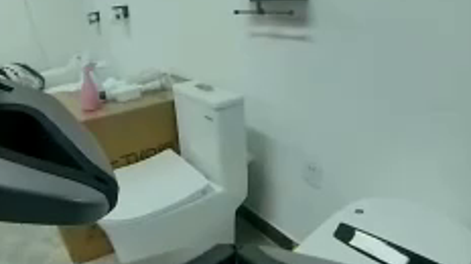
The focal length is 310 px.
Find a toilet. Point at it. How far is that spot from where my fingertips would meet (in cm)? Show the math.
Where the fingertips would meet: at (220, 239), depth ≈ 10.7 cm
Toilet: at (183, 198), depth ≈ 103.0 cm
Forward = object depth - fingertip depth = 103.0 - 10.7 = 92.3 cm
Right of the fingertips ≈ -18.5 cm
Down from the fingertips ≈ 30.8 cm
Total distance = √(forward² + right² + down²) = √(92.3² + (-18.5)² + 30.8²) = 99.0 cm
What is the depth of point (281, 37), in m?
1.080
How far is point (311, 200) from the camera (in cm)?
110.8
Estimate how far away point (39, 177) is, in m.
0.135
